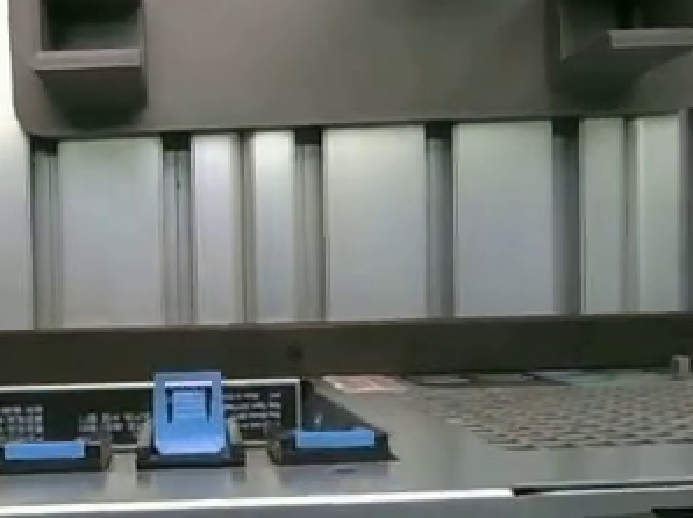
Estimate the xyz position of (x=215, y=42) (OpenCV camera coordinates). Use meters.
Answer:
(-0.040, -0.064, 0.275)

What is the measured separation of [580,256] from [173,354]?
12.8cm

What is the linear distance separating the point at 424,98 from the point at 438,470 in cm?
17.8

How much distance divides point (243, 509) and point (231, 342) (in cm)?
15.6

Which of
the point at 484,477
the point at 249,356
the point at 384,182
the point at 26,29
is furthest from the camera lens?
the point at 384,182

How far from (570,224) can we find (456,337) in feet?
0.18

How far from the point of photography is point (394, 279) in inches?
11.12

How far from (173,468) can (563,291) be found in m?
0.19

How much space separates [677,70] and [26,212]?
204 mm

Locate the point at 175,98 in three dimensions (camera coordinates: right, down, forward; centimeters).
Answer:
(-5.1, -4.8, 27.3)

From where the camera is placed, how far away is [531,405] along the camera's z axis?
0.20m

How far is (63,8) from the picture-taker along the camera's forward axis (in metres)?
0.26

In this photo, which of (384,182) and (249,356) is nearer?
(249,356)

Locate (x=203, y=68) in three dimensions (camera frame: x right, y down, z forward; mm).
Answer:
(-43, -57, 275)

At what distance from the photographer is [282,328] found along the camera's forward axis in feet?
0.87

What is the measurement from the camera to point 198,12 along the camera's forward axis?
27.5 centimetres

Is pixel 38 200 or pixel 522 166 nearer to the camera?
pixel 38 200

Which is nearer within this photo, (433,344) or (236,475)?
(236,475)

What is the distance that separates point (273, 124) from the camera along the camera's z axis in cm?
27.8

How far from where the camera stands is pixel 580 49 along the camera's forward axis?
0.903ft

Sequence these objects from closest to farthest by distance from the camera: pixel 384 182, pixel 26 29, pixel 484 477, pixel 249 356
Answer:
pixel 484 477 → pixel 26 29 → pixel 249 356 → pixel 384 182

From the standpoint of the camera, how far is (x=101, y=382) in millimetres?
253

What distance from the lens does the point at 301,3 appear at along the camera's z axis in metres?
0.28
